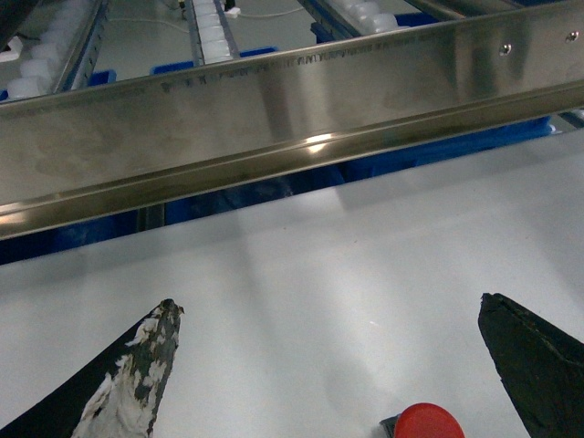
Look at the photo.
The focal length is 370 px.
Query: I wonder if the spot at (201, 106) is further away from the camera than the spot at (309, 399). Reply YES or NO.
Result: NO
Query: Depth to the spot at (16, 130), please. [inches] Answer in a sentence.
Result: Seen from the camera, the spot at (16, 130) lies at a depth of 8.1 inches.
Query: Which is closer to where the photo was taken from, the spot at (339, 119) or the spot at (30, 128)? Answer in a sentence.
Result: In this photo, of the spot at (339, 119) and the spot at (30, 128), the one closer to the camera is the spot at (30, 128).
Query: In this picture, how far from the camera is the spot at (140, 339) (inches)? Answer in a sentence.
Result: The distance from the camera to the spot at (140, 339) is 3.1 inches.
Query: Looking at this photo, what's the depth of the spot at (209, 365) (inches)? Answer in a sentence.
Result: The image puts the spot at (209, 365) at a depth of 11.2 inches.
